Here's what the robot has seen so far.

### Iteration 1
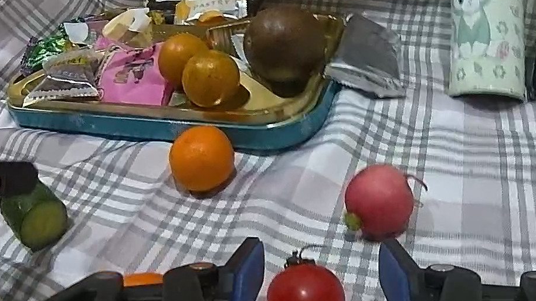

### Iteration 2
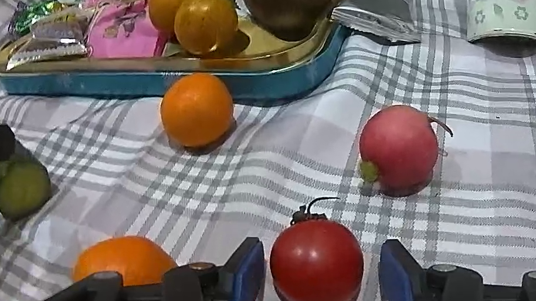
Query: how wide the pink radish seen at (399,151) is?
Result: 3.7 centimeters
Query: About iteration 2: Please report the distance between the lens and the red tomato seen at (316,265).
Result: 14.6 centimeters
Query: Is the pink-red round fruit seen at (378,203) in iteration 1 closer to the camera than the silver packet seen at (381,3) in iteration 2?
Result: Yes
